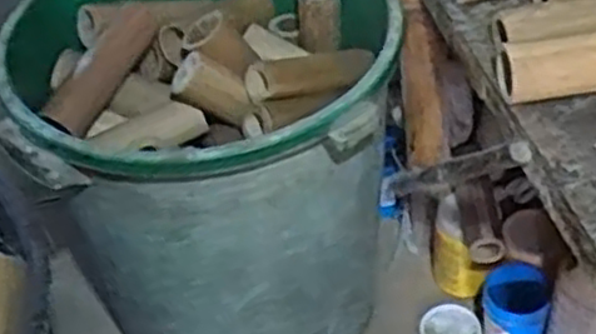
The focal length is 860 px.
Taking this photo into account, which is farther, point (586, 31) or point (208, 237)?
point (208, 237)

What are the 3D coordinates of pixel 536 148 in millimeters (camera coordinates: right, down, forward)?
(216, -17, 769)

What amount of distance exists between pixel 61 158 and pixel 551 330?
2.201 feet

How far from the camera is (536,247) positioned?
122.0cm

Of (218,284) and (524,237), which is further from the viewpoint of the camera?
(524,237)

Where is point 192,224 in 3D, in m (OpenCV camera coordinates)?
(-0.109, 0.059, 0.896)

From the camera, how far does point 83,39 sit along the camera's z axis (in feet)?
3.47

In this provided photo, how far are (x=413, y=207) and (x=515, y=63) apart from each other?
596 millimetres

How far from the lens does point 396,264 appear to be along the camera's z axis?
134.2 centimetres

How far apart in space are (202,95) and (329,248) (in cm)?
23.1

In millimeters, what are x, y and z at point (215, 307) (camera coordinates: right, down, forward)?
(-96, 164, 1023)

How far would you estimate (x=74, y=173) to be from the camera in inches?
33.51

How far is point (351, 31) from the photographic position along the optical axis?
130.4 centimetres

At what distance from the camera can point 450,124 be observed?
121.1 cm

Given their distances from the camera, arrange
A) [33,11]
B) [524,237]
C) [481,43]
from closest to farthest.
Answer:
[481,43] → [33,11] → [524,237]

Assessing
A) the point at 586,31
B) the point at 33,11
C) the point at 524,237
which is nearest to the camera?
the point at 586,31

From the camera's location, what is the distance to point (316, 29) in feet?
3.63

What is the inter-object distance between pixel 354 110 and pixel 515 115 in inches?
6.24

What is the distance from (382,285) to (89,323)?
1.526 ft

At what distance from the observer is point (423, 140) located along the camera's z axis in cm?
121.1

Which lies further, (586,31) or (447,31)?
(447,31)

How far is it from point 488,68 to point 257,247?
0.31m

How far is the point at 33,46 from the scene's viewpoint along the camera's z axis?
103.2 cm
